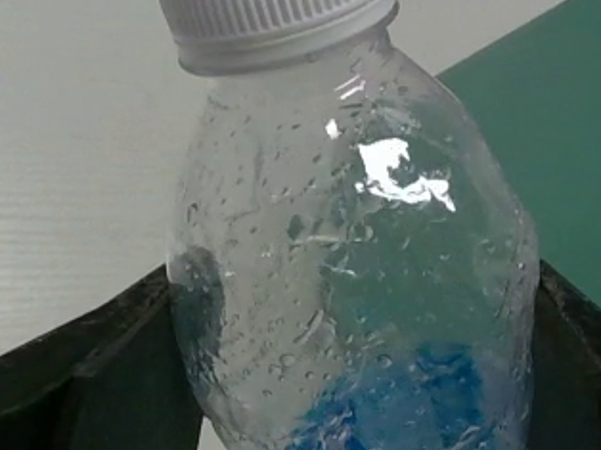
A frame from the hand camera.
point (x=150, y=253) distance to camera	0.381 m.
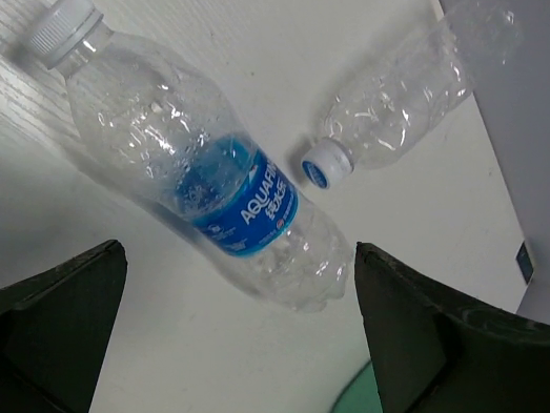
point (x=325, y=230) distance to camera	0.266 m.
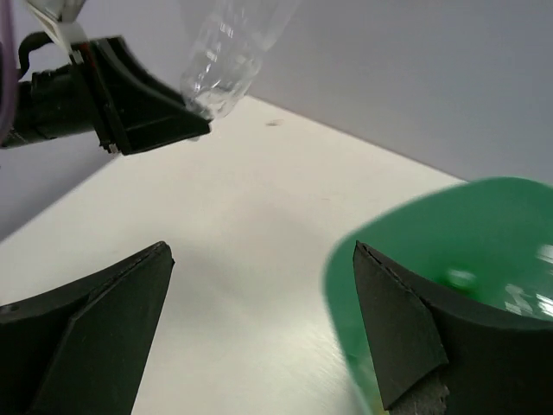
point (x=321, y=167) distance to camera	0.673 m.
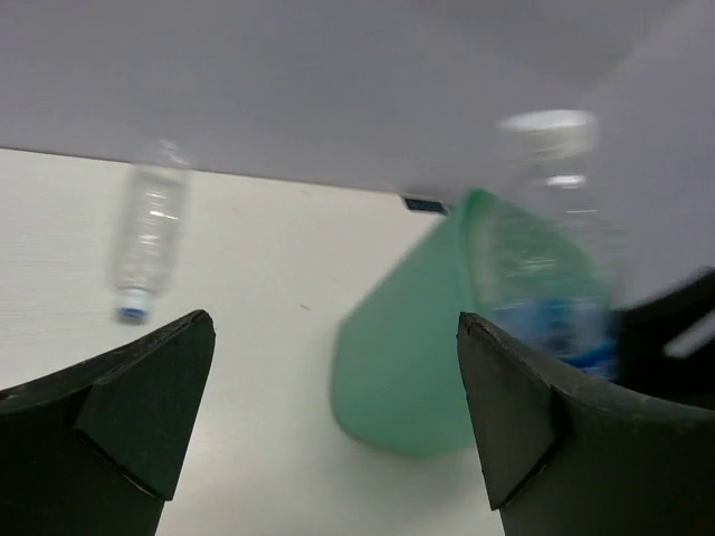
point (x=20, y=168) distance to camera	0.474 m.
